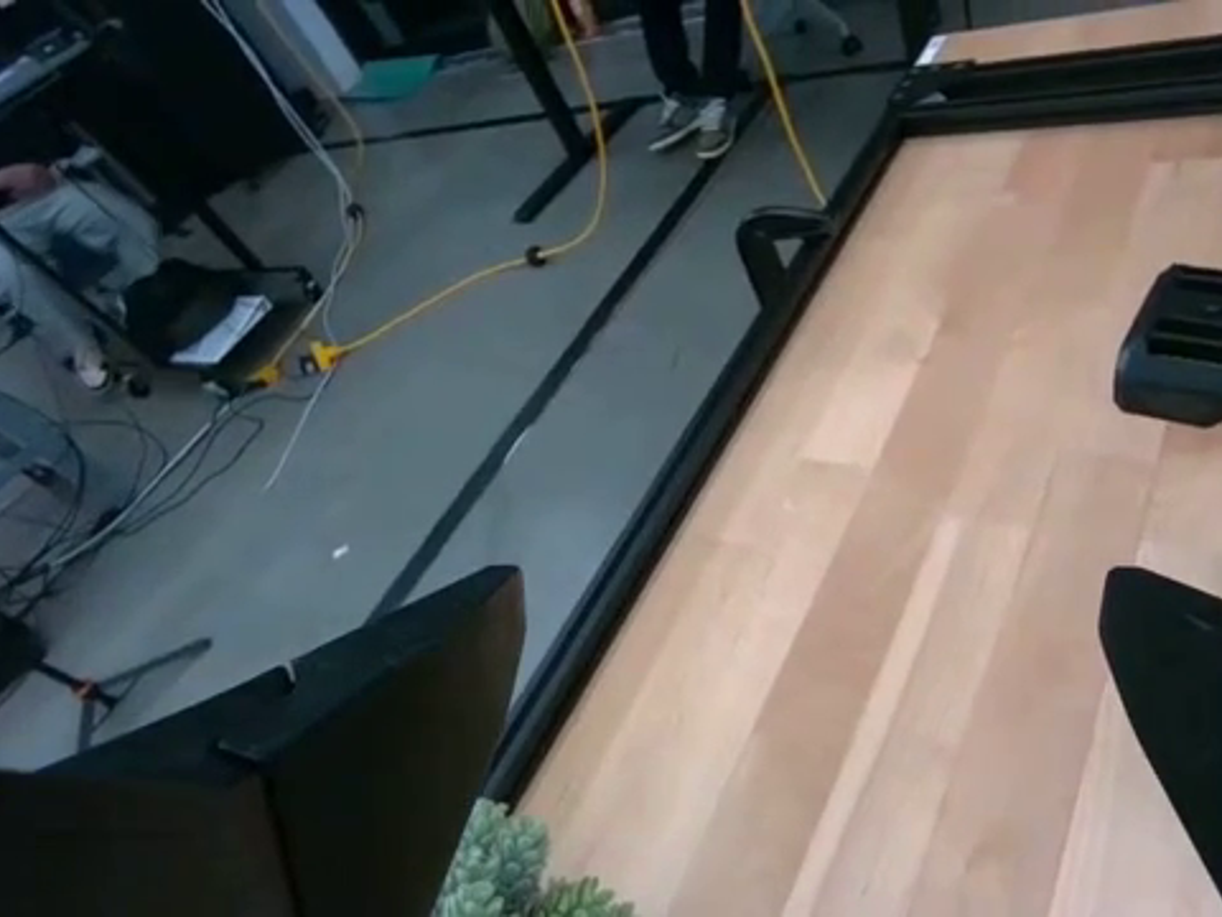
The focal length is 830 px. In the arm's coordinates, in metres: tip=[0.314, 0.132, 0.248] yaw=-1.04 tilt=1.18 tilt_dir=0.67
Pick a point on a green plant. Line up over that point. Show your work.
Green plant: at (492, 880)
Where the gripper would land: below the image
Offset right in the image ≈ -0.143 m
Offset up in the image ≈ 0.032 m
Image right, in the arm's axes = (cos(yaw), sin(yaw)) = (cos(-1.04), sin(-1.04)) = (0.506, -0.862)
Image up, in the arm's axes = (-sin(yaw), cos(yaw)) = (0.862, 0.506)
Move = offset right × image right + offset up × image up = -0.143 × (0.506, -0.862) + 0.032 × (0.862, 0.506) = (-0.045, 0.139) m
Target = tip + move = (0.314, 0.132) + (-0.045, 0.139) = (0.269, 0.271) m
Distance to move = √((-0.045)² + 0.139²) = 0.146 m
Lined up before the move (within 0.02 m)? 0.146 ≥ 0.02, so no
